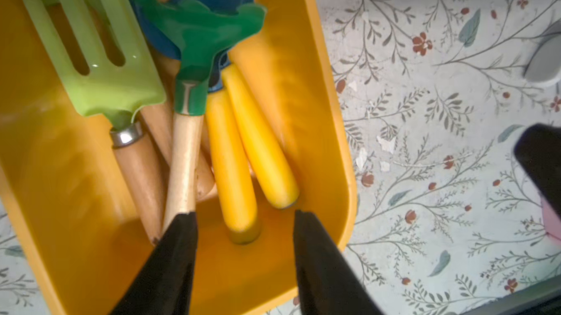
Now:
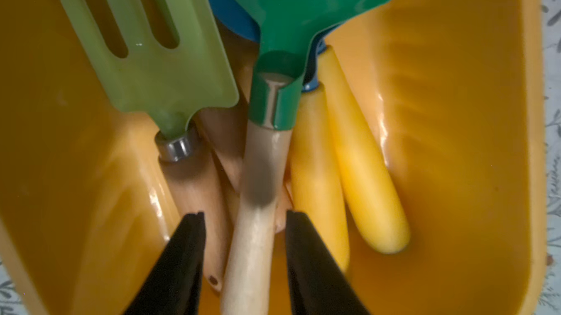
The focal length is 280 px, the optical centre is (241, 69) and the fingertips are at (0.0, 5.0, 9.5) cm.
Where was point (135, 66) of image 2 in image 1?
[93, 81]
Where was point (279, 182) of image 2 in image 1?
[196, 153]
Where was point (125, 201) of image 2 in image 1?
[85, 184]
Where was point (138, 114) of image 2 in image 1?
[96, 116]
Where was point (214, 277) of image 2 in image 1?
[156, 238]
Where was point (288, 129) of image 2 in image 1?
[199, 115]
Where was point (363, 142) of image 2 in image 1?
[260, 128]
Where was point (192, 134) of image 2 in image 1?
[136, 125]
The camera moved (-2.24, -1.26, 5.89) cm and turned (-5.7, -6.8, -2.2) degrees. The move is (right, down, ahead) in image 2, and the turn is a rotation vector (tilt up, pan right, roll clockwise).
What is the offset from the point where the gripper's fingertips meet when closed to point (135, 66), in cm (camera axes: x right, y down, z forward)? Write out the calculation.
Same point in image 1: (93, 81)
Lens distortion: small, but non-square pixels can throw off triangulation
Depth ≈ 11.6 cm
Right of the camera = (x − centre x) × depth / focal length = (135 − 241) × 11.6 / 280 = -4.4 cm
Down from the camera = (y − centre y) × depth / focal length = (66 − 69) × 11.6 / 280 = -0.1 cm
Offset = (right, down, depth) − fingertips = (-4.4, -0.1, 11.6) − (0.0, 5.0, 9.5) = (-4.4, -5.1, 2.1) cm
Between the fingers? no
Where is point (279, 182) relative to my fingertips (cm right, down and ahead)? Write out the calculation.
Same point in image 1: (196, 153)
Lens distortion: small
Without the rotation = (196, 153) rotated by (5.7, 6.8, 2.2) degrees = (228, 121)
Disparity in y = 121 − 182 = -61 px
Pixels from centre = 121 − 69 = 52 px
Depth = (focal length × move down − pixels from centre × move ahead) / disparity = (280 × (-1.26) − 52 × 5.89) / (-61) = (-352.8 − 306.28) / (-61) = -659.08 / (-61) = 10.8 cm
Right of the camera ≈ 1.5 cm
Down from the camera ≈ 4.1 cm
Offset = (right, down, depth) − fingertips = (1.5, 4.1, 10.8) − (0.0, 5.0, 9.5) = (1.5, -0.9, 1.3) cm
Between the fingers? no
